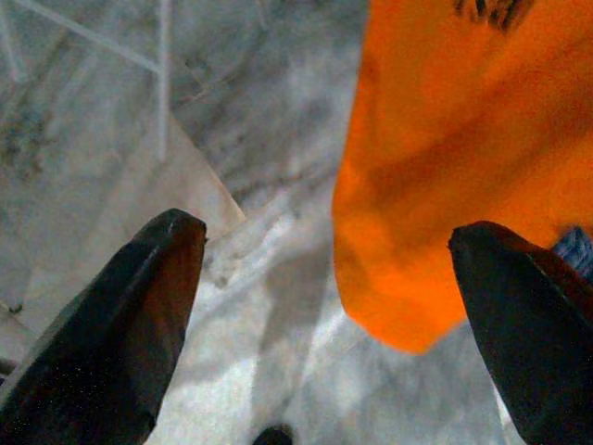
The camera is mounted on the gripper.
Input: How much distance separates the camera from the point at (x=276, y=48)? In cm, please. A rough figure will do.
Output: Roughly 85 centimetres
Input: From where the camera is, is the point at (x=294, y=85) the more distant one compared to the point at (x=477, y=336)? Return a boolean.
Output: True
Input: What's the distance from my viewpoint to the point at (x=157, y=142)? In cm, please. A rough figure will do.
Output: Roughly 77 centimetres
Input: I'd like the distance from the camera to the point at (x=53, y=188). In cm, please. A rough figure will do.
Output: Roughly 74 centimetres
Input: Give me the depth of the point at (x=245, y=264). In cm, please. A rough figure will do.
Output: Roughly 68 centimetres
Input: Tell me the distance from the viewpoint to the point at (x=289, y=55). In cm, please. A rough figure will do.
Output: Roughly 84 centimetres
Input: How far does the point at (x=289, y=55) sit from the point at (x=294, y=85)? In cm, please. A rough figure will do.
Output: Roughly 9 centimetres
